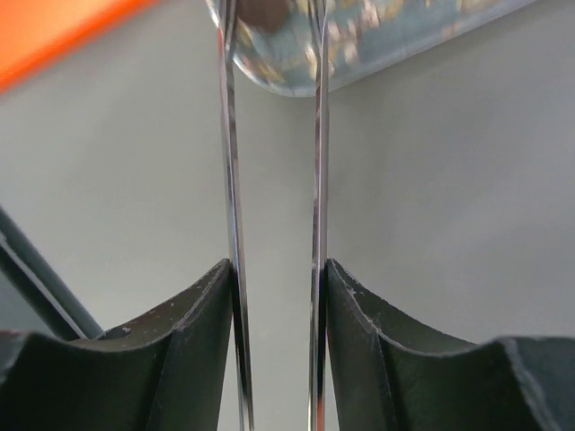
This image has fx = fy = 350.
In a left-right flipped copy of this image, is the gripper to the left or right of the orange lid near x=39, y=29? left
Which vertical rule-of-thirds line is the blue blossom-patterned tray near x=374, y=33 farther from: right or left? left
